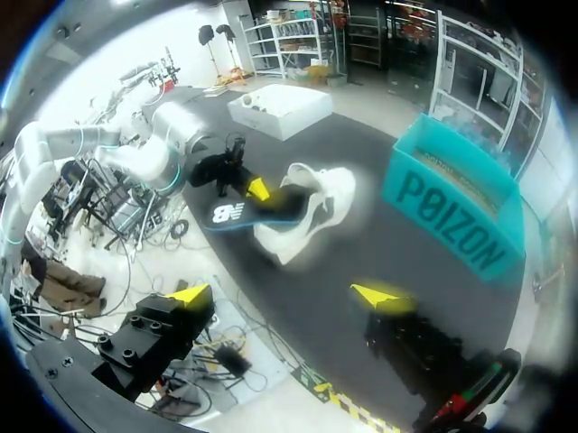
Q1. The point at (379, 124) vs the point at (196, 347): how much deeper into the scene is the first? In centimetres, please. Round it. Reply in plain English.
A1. About 113 centimetres.

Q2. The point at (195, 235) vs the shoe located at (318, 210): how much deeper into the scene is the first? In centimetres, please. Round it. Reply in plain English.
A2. About 107 centimetres.

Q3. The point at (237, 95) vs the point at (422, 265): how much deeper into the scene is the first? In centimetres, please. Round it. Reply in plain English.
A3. About 77 centimetres.

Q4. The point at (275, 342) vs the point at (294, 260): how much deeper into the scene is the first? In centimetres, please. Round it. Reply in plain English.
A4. About 49 centimetres.

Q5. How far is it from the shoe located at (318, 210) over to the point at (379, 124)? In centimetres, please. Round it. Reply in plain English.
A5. Estimated: 226 centimetres.

